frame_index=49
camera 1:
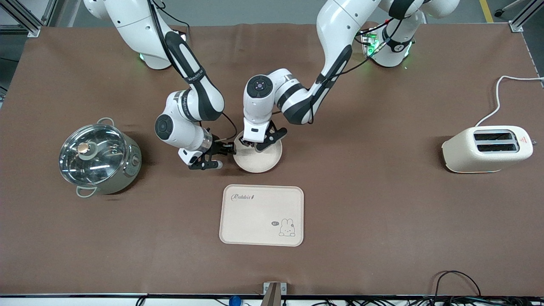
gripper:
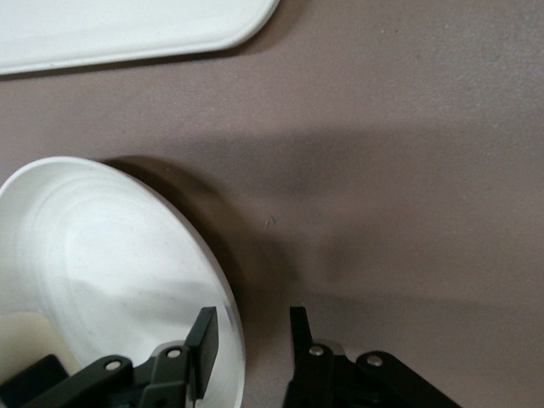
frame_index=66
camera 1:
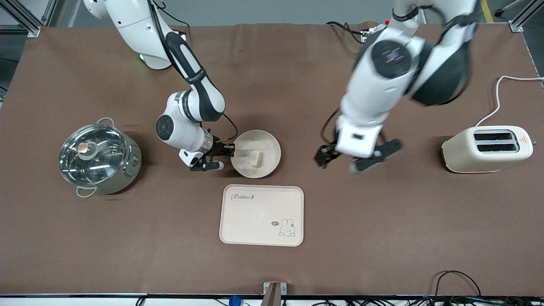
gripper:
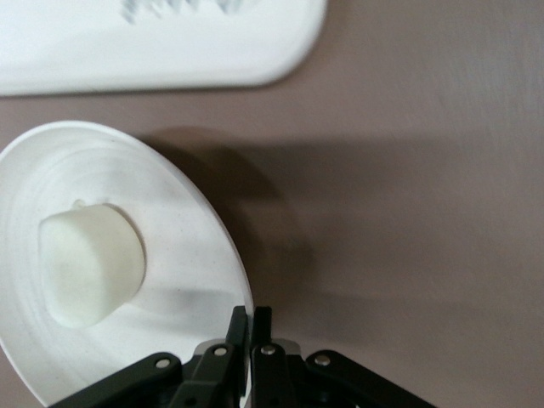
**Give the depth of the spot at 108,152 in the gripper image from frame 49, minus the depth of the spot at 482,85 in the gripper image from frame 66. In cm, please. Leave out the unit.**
6.4

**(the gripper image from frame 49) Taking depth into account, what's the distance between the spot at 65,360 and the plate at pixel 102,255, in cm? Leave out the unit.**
9.0

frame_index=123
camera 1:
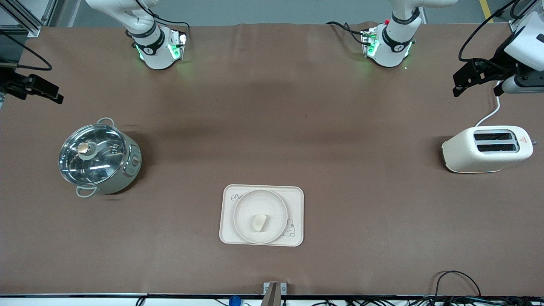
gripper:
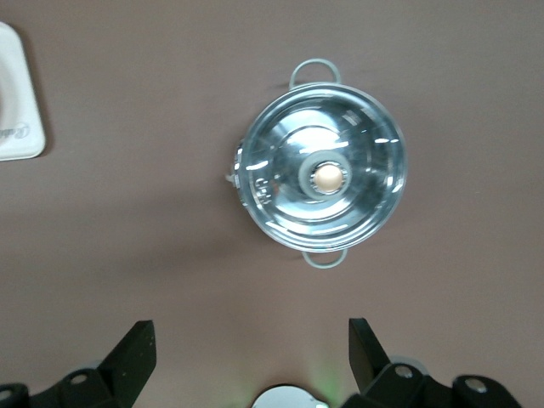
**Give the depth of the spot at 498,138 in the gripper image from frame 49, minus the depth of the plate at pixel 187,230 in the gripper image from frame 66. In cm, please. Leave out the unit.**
-6.9

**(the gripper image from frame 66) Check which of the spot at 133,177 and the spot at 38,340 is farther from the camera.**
spot at 38,340

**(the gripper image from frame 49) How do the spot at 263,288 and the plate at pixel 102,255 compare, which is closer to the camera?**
spot at 263,288

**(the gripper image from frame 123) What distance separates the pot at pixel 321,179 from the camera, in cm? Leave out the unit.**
42.4

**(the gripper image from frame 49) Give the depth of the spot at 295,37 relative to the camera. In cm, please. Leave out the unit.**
14.0

